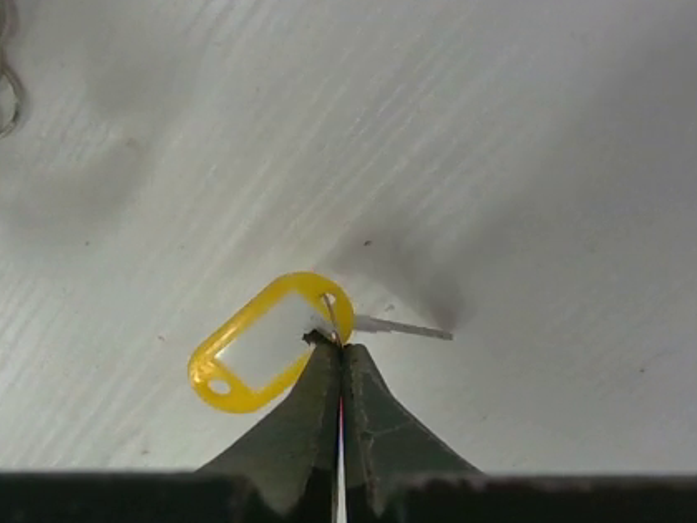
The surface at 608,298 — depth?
18.0 centimetres.

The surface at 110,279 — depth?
19.5 centimetres.

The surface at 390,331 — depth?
19.1 centimetres.

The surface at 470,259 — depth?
18.1 centimetres.

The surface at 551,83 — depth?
16.2 centimetres.

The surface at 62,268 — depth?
19.6 centimetres.

